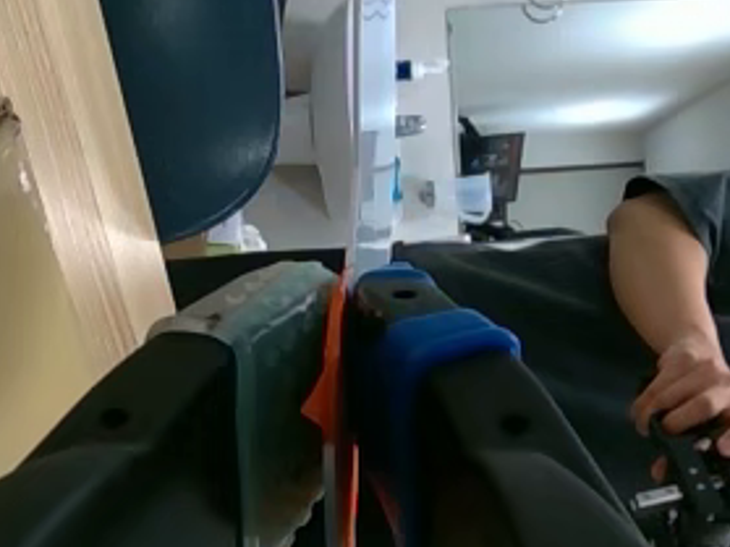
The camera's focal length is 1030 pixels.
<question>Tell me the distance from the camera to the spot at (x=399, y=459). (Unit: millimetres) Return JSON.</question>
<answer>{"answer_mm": 106}</answer>
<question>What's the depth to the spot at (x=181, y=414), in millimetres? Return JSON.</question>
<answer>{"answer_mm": 93}</answer>
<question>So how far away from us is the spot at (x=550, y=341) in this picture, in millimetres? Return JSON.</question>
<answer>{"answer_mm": 1014}</answer>
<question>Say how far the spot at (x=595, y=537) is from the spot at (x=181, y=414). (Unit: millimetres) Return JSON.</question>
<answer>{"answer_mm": 38}</answer>
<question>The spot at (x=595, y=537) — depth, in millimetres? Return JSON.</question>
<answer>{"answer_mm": 75}</answer>
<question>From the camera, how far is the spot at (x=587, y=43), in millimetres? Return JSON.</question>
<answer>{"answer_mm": 2888}</answer>
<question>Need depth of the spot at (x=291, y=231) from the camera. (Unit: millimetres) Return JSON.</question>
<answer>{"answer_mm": 2562}</answer>
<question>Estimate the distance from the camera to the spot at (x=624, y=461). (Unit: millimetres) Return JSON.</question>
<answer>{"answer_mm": 962}</answer>
